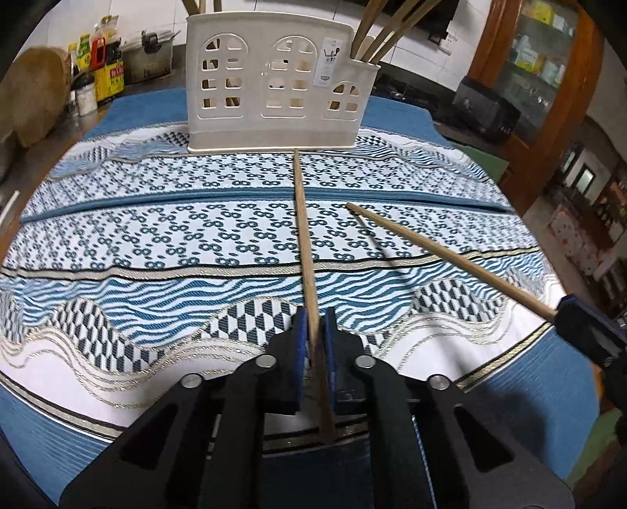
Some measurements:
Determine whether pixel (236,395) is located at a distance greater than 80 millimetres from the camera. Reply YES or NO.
NO

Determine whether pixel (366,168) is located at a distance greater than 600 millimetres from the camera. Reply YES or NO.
NO

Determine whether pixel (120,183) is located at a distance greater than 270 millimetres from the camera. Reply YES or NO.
NO

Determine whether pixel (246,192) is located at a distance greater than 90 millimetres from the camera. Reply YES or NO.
YES

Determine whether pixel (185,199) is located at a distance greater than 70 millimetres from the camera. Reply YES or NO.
YES

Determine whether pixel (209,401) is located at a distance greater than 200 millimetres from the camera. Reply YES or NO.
NO

